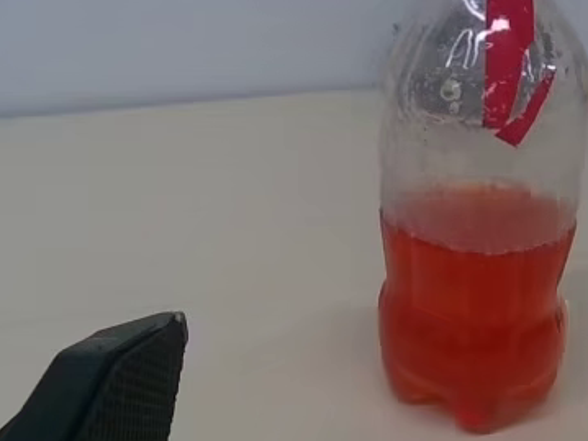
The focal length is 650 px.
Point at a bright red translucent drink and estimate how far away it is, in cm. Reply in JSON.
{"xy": [472, 310], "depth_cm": 19.8}
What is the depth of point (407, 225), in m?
0.195
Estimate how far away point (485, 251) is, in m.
0.188
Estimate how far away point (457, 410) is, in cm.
21.7
